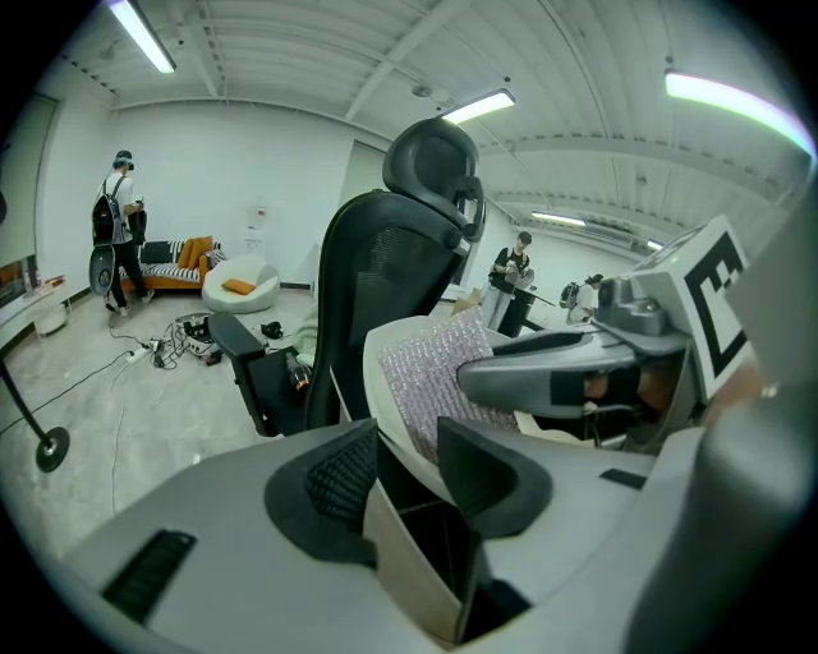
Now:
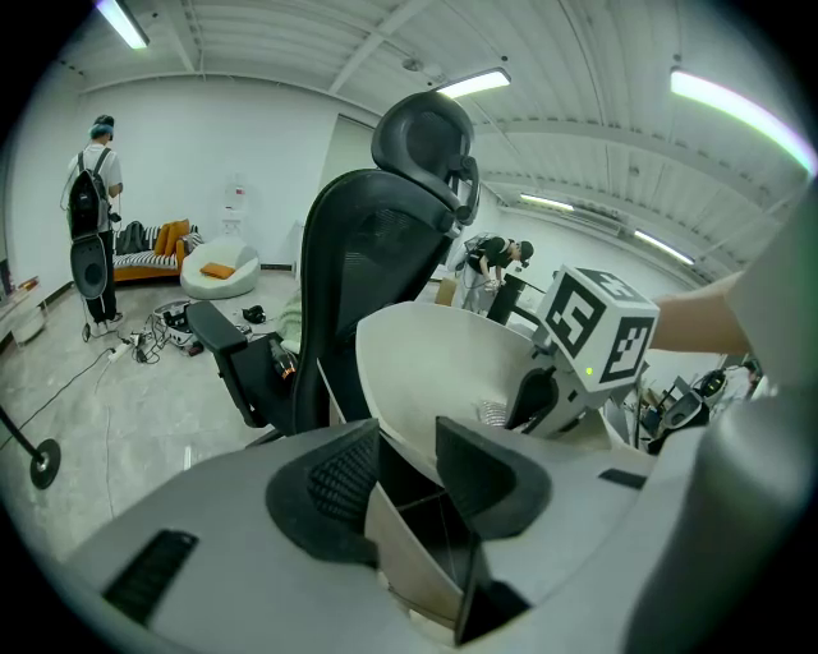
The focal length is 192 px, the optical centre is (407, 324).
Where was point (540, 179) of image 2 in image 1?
[550, 196]
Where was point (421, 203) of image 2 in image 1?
[429, 222]
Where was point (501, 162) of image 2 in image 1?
[511, 182]
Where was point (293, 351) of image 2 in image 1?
[308, 364]
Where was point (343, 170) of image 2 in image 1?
[357, 192]
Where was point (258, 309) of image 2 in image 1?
[276, 325]
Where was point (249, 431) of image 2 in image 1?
[260, 439]
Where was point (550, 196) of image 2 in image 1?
[561, 212]
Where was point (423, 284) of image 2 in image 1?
[435, 301]
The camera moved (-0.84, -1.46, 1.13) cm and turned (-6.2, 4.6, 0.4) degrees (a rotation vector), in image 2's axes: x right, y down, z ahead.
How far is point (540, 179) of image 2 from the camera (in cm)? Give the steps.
Same point in image 1: (550, 196)
Lens distortion: too large to triangulate
Estimated depth ≈ 271.4 cm
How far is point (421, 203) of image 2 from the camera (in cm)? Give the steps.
Same point in image 1: (429, 222)
Lens distortion: too large to triangulate
Estimated depth ≈ 23.1 cm
